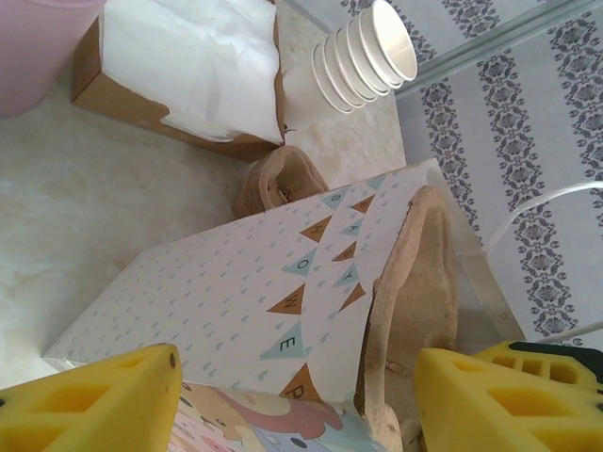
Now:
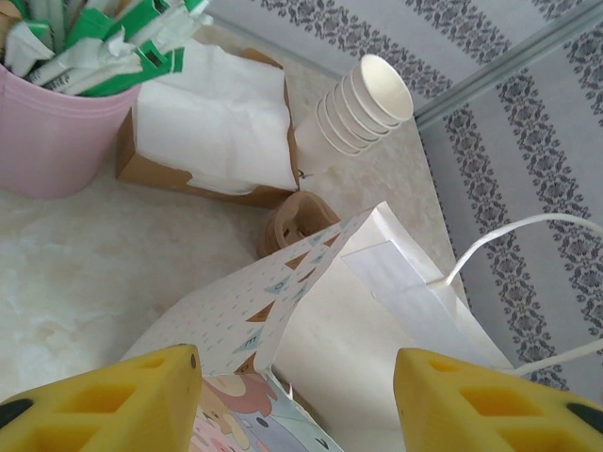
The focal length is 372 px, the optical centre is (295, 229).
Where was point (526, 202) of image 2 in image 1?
[490, 184]
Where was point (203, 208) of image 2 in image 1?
[176, 153]
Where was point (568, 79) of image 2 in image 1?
[548, 66]
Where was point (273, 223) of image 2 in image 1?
[257, 178]
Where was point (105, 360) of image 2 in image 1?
[52, 321]
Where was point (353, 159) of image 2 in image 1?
[334, 119]
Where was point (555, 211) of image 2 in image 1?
[517, 195]
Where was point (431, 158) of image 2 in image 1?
[404, 130]
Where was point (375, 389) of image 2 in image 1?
hidden
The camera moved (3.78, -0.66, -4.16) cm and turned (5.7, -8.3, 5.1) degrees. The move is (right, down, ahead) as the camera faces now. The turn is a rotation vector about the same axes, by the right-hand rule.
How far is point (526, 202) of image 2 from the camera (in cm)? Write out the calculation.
In image 1: (490, 184)
Lens distortion: small
With the camera's turn undone = (490, 184) rotated by (-5.7, 8.3, -5.1) degrees = (559, 198)
Parallax in x = 559 - 526 = 33 px
Pixels from centre = 559 - 295 = 264 px
Depth = (focal length · move right - pixels from centre · move ahead) / parallax = (372 · 3.78 - 264 · (-4.16)) / 33 = (1406.16 - (-1098.24)) / 33 = 2504.4 / 33 = 75.9 cm
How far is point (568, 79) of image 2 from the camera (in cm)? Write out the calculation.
In image 1: (548, 66)
Lens distortion: small
With the camera's turn undone = (548, 66) rotated by (-5.7, 8.3, -5.1) degrees = (606, 67)
Parallax in x = 606 - 568 = 38 px
Pixels from centre = 606 - 295 = 311 px
Depth = (focal length · move right - pixels from centre · move ahead) / parallax = (372 · 3.78 - 311 · (-4.16)) / 38 = (1406.16 - (-1293.76)) / 38 = 2699.92 / 38 = 71.1 cm
